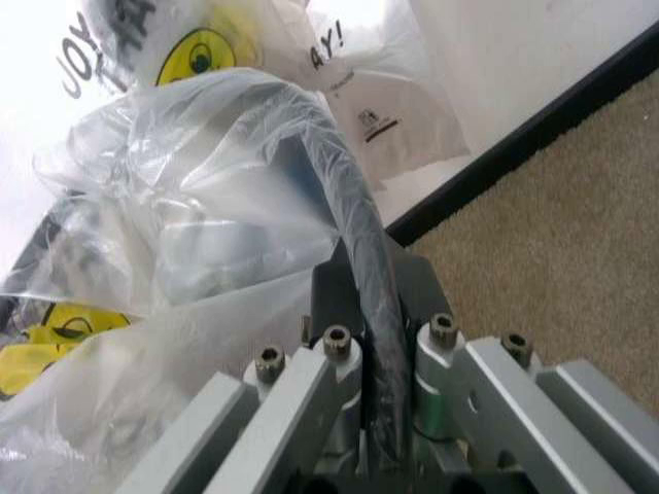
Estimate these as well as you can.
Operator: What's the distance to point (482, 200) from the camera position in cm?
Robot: 51.5 centimetres
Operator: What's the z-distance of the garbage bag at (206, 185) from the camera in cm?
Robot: 14.4 centimetres
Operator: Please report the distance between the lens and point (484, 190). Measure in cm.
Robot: 51.6 centimetres
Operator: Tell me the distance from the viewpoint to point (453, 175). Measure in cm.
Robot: 50.3 centimetres
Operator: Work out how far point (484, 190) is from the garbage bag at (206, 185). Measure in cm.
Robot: 47.8 centimetres
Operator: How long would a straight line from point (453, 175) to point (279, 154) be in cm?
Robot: 43.5 centimetres
